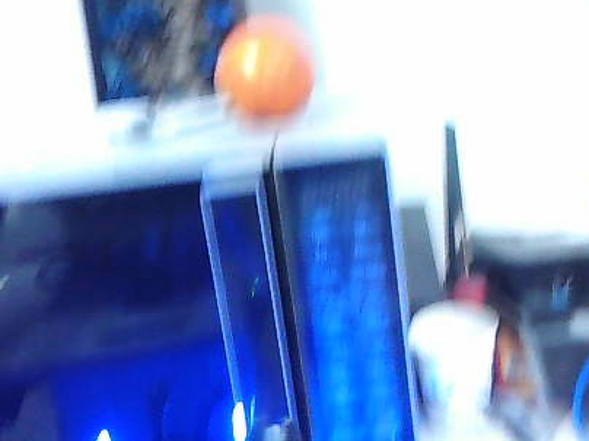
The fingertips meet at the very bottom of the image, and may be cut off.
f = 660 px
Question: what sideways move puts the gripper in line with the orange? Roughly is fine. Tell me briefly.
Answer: My estimate is 5 centimeters to the left.

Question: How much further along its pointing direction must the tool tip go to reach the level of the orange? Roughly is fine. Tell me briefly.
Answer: That'd be 39 centimeters.

